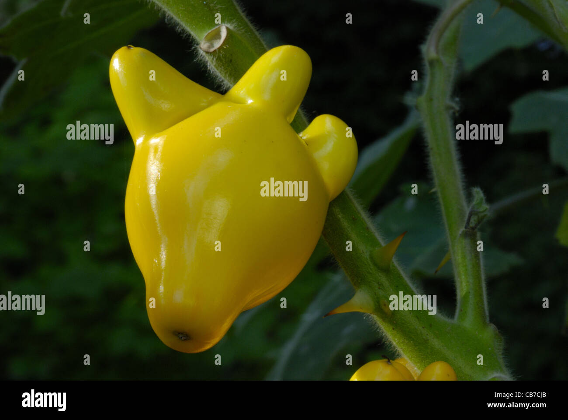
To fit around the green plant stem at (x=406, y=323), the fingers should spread 1.1 cm.
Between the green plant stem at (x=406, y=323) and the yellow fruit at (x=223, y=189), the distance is 5.3 cm.
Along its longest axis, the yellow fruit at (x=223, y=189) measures 6.2 cm.
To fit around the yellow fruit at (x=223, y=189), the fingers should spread 4.1 cm.
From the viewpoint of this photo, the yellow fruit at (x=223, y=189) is 18.1 cm away.
